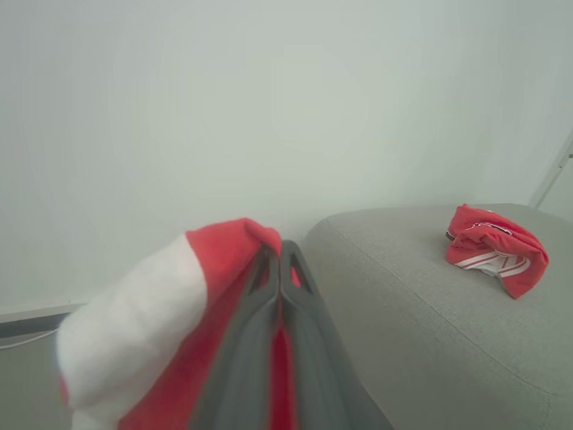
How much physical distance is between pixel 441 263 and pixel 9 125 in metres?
0.792

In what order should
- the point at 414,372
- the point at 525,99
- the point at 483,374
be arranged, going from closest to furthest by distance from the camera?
1. the point at 483,374
2. the point at 414,372
3. the point at 525,99

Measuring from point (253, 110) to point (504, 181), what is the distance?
137.5cm

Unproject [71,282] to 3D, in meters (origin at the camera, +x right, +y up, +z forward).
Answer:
(-0.490, -0.153, 0.645)

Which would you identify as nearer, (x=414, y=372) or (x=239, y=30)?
(x=414, y=372)

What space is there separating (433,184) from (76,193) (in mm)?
1133

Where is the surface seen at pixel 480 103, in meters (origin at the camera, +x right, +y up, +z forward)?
(0.663, 0.382, 0.980)

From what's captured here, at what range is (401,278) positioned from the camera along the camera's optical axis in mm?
520

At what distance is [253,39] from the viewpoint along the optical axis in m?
0.574

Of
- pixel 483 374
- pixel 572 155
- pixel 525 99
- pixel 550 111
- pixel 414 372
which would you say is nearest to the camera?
pixel 483 374

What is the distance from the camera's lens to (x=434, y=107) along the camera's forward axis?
2.919 feet

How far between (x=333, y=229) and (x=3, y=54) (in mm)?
658

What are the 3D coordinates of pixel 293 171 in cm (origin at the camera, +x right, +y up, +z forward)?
(2.2, 11.6, 78.4)

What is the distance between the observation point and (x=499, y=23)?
826mm

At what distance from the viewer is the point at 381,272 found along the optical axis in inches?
21.51

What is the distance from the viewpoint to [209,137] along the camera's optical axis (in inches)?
24.88

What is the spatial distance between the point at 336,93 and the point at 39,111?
0.600m

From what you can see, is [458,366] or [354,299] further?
[354,299]

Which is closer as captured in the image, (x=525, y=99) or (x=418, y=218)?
(x=418, y=218)

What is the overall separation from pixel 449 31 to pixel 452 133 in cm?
34.4

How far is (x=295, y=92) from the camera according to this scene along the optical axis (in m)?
0.672

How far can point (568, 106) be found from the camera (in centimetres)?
130.2

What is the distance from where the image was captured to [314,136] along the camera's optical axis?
756mm
